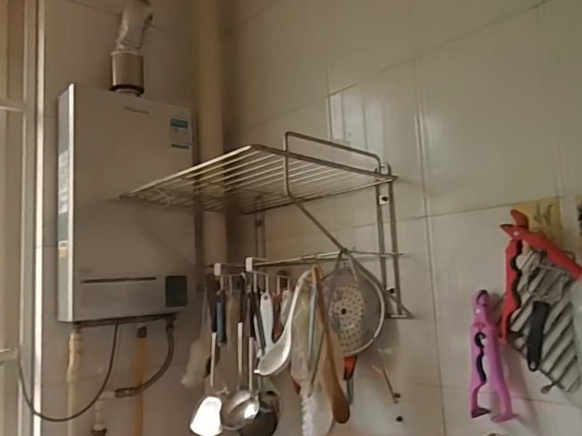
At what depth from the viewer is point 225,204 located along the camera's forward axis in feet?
4.48

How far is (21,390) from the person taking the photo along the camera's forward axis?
1.20 meters

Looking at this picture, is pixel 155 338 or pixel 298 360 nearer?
pixel 298 360

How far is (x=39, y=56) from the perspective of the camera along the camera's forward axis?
4.217 ft

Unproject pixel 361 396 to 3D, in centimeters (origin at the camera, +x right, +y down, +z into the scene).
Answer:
(14.7, 37.4, 105.5)

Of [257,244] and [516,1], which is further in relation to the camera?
[257,244]

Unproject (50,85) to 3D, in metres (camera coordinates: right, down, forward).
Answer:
(-0.604, -0.333, 1.271)

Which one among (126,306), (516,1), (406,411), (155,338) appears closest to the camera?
(516,1)

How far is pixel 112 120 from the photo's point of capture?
1224 mm

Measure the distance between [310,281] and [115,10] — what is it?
88.4 centimetres

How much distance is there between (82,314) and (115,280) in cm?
10.2

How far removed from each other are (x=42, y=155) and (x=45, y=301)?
36.0cm

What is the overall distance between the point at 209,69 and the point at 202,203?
1.342 feet

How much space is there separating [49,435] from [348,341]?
0.73 meters

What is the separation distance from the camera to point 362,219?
109.1 centimetres

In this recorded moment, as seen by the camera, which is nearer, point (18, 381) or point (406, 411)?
point (406, 411)

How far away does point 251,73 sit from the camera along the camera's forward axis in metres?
1.36

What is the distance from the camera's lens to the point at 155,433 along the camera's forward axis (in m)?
1.29

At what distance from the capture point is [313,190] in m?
1.16

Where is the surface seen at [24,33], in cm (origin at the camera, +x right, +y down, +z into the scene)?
(-68.7, -47.4, 130.0)

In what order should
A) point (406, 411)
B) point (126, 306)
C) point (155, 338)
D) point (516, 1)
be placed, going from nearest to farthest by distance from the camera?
1. point (516, 1)
2. point (406, 411)
3. point (126, 306)
4. point (155, 338)

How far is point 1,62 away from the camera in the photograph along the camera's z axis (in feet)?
4.26

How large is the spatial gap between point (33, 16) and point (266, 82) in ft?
2.04
